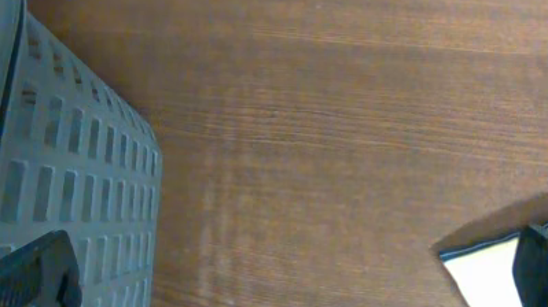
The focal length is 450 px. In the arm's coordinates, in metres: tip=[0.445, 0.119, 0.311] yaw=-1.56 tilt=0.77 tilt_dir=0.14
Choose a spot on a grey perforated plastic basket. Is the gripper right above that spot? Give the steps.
Grey perforated plastic basket: at (8, 151)
Where the gripper would land: (338, 239)
Offset right in the image ≈ -0.133 m
Offset up in the image ≈ 0.036 m
Image right, in the arm's axes = (cos(yaw), sin(yaw)) = (cos(-1.56), sin(-1.56)) = (0.011, -1.000)
Image up, in the arm's axes = (-sin(yaw), cos(yaw)) = (1.000, 0.011)
Move = offset right × image right + offset up × image up = -0.133 × (0.011, -1.000) + 0.036 × (1.000, 0.011) = (0.035, 0.133) m
New position = tip + move = (0.445, 0.119) + (0.035, 0.133) = (0.480, 0.252) m
Length of the move = √(0.035² + 0.133²) = 0.138 m
Lined up (within 0.02 m)? 0.138 ≥ 0.02, so no
